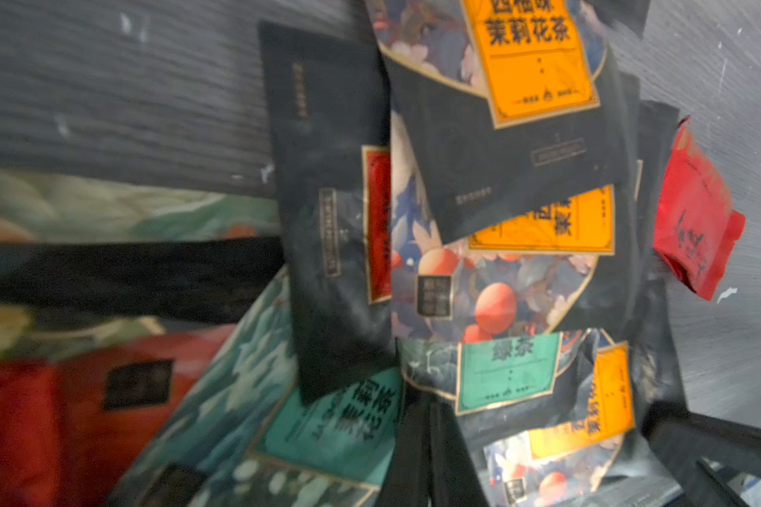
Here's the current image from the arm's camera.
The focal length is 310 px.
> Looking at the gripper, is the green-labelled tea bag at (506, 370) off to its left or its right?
right
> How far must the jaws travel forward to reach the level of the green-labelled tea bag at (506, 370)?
0.6 cm
